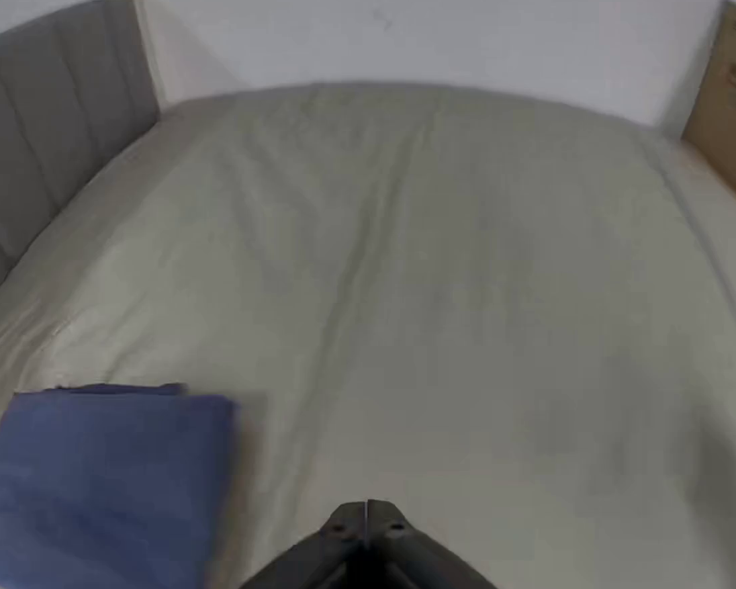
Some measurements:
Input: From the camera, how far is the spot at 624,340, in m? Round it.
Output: Estimated at 0.32 metres.
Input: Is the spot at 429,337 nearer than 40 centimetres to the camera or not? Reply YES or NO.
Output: YES
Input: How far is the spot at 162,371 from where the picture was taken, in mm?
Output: Maybe 296 millimetres.
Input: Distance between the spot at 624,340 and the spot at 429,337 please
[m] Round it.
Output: 0.20 metres
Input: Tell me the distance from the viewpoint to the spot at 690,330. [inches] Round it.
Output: It's about 13 inches away.
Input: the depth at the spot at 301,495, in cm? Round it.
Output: It's about 23 centimetres away.
